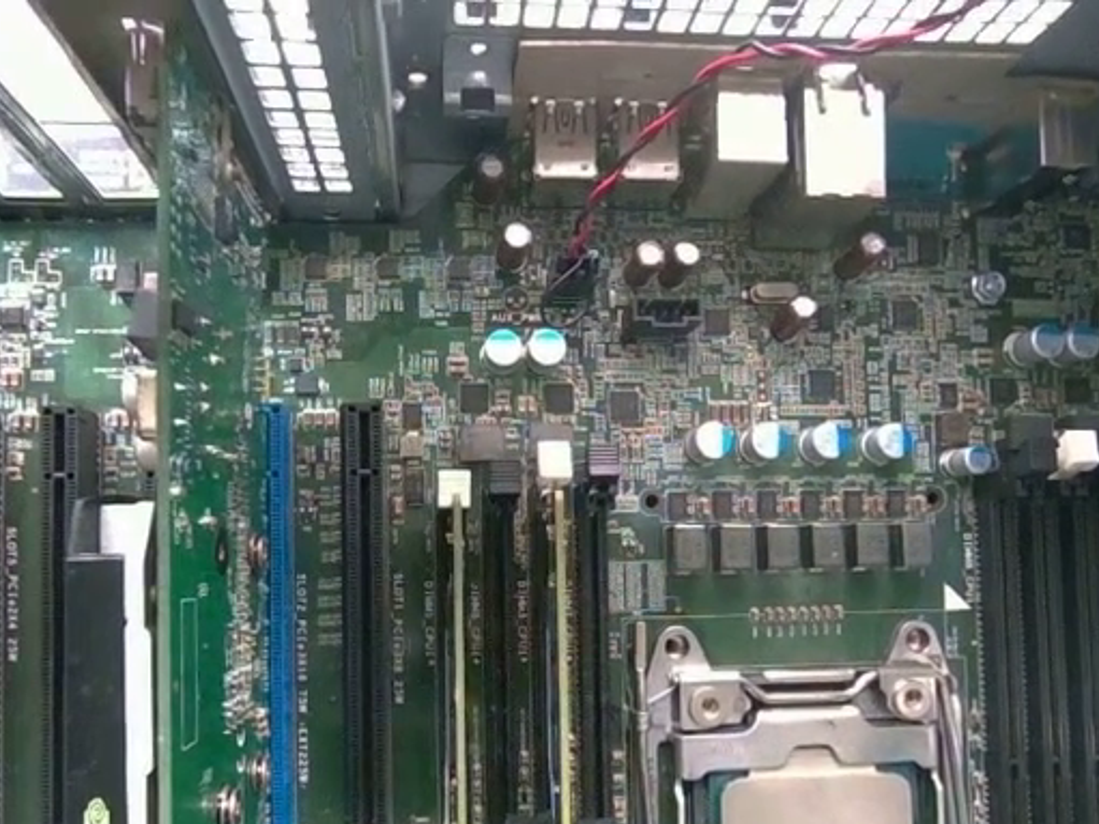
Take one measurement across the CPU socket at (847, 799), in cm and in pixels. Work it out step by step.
Real size ~ 7.3 cm
Endpoints: (645, 805), (968, 796)
Size in the image = sqrt((968 - 645)**2 + (805 - 796)**2) = 323 px
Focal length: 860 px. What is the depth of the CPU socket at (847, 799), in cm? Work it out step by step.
Distance = focal length * real size / size in the image = 860 * 7.3 / 323 = 19.4 cm
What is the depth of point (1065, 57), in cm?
16.4
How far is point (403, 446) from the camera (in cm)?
18.6
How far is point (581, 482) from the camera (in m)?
0.18
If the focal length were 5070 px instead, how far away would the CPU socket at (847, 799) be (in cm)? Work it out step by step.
Distance = focal length * real size / size in the image = 5070 * 7.3 / 323 = 114.6 cm
